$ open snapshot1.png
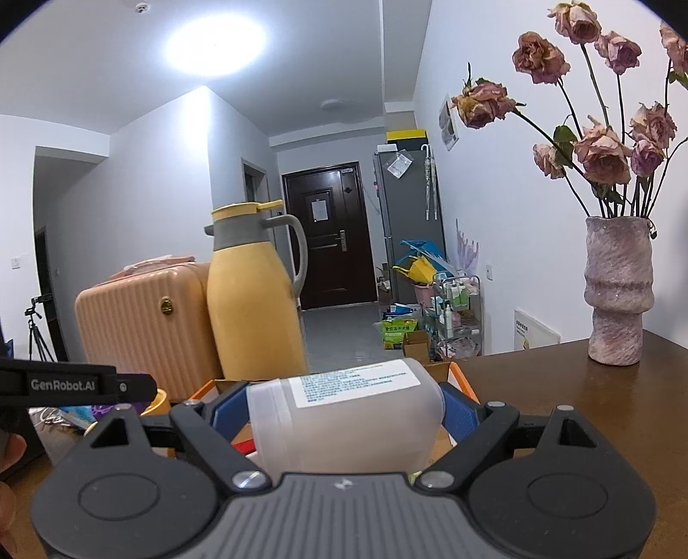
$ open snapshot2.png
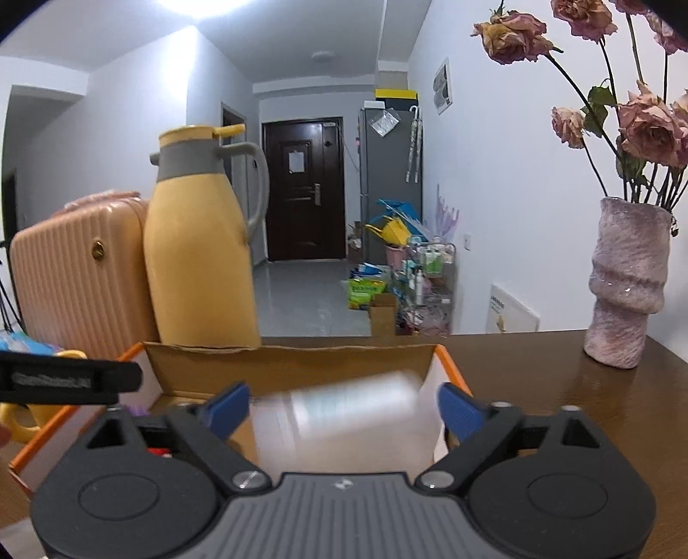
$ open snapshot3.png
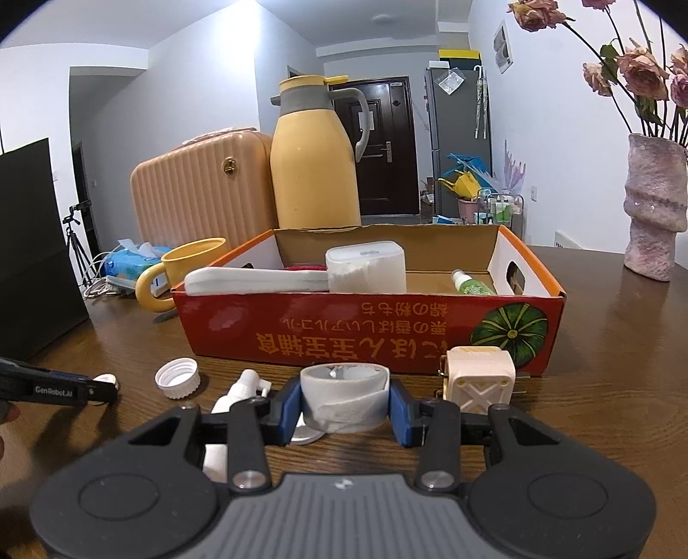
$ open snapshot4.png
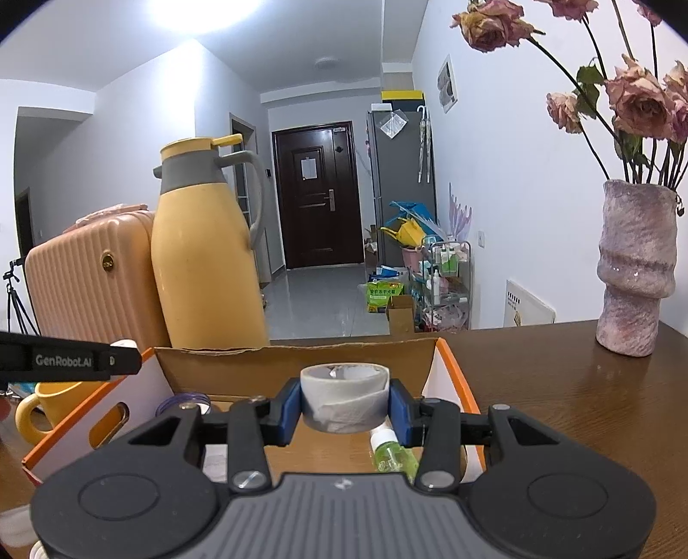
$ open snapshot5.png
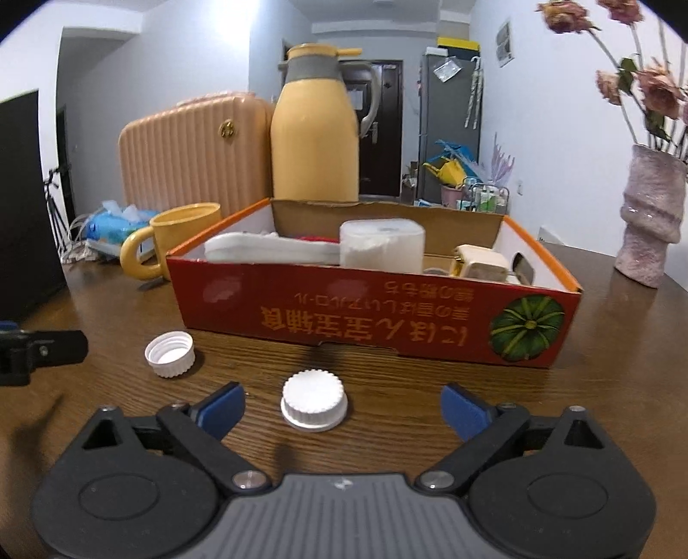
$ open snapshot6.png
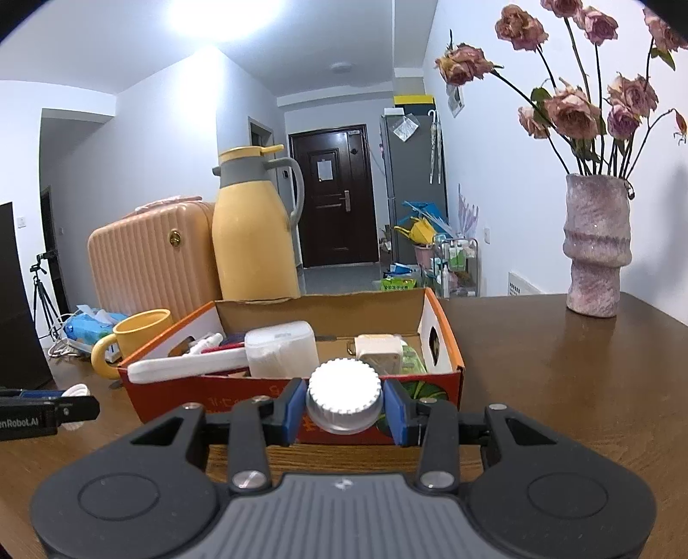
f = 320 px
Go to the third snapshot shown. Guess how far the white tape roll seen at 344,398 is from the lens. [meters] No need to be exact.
0.1 meters

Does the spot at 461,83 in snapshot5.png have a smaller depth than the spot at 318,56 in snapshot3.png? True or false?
true

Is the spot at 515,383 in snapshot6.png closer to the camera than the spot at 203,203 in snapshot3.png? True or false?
true

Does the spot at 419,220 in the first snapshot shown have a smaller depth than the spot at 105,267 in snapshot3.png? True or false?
false

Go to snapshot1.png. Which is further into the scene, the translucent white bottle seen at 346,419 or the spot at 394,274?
the spot at 394,274

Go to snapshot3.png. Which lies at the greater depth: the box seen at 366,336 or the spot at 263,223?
the spot at 263,223

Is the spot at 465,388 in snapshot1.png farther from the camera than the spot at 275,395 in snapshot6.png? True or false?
true

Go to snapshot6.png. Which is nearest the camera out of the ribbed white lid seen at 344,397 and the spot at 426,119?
the ribbed white lid seen at 344,397

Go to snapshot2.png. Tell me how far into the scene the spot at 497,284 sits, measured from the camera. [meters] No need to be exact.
1.3 meters

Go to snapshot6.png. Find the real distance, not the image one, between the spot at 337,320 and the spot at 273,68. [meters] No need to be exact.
3.9 meters

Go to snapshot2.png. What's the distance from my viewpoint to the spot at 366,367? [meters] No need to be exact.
0.3 meters

